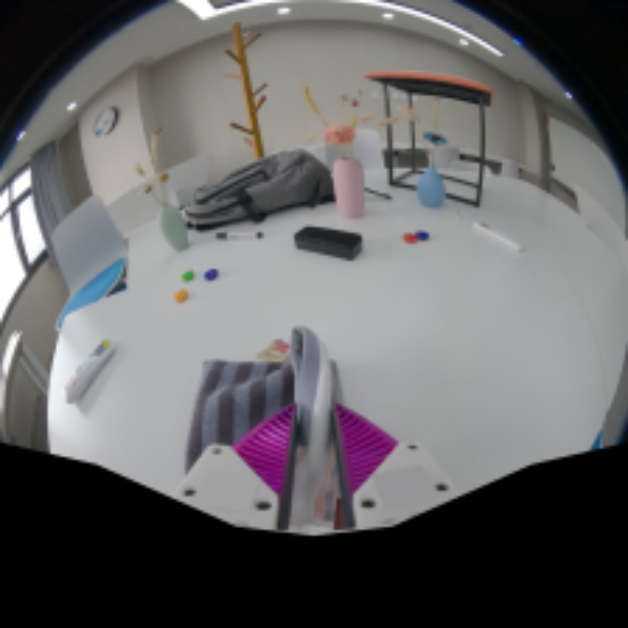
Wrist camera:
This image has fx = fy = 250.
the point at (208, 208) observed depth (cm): 61.1
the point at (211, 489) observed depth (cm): 6.7
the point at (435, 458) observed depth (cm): 17.8
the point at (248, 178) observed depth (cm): 61.5
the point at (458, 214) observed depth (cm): 57.1
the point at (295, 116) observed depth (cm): 194.9
